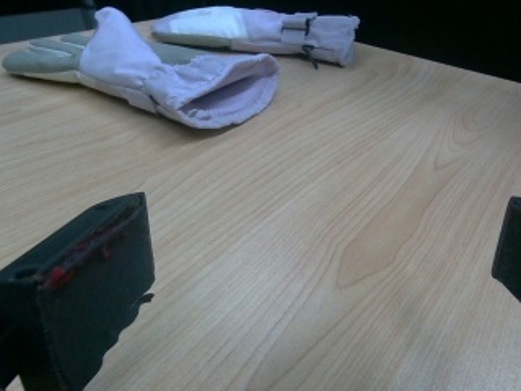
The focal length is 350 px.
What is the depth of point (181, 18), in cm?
41.2
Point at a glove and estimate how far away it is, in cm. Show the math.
Location: (238, 28)
Endpoints: (152, 26), (351, 42)
Apparent size = sqrt((351 - 152)^2 + (42 - 26)^2) = 200 px
True size: about 23.4 cm
Depth = focal length * true size / apparent size = 350 * 23.4 / 200 = 40.9 cm
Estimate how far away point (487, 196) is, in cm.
21.7
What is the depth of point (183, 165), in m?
0.226
